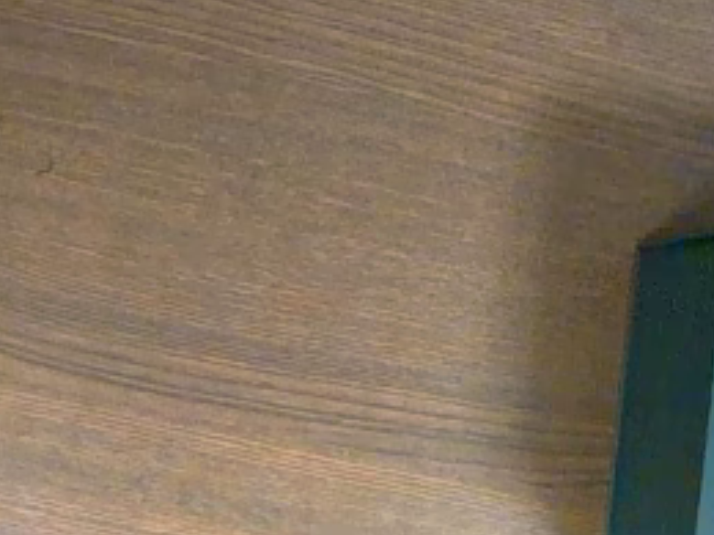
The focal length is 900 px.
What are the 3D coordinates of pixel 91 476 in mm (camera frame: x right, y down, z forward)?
(-126, 99, 412)

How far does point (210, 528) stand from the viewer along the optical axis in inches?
16.43

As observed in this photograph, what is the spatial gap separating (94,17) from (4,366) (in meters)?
0.173

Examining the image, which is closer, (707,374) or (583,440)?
(707,374)

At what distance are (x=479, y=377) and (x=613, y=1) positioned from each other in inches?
7.86

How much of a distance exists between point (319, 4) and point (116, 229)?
0.148 m

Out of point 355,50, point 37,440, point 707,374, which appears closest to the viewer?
point 707,374

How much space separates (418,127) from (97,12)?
16.5 cm

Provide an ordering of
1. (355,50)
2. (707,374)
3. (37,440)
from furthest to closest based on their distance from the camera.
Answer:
(355,50), (37,440), (707,374)

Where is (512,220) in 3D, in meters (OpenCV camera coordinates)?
(0.075, -0.023, 0.445)

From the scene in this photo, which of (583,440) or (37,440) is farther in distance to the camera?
(583,440)

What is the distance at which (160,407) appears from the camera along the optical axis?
0.418 meters

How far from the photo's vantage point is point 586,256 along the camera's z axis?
449 millimetres

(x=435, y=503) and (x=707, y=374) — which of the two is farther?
(x=435, y=503)

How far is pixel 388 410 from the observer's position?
43.2cm

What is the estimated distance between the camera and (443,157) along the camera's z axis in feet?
1.453

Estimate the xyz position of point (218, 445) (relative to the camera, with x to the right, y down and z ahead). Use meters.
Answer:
(-0.067, 0.085, 0.420)

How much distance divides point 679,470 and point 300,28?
26.6 cm

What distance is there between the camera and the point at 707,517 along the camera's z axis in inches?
14.27

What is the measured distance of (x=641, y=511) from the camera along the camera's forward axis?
409mm

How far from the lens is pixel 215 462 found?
16.52 inches

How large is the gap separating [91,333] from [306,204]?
0.120 m

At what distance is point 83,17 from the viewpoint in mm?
425
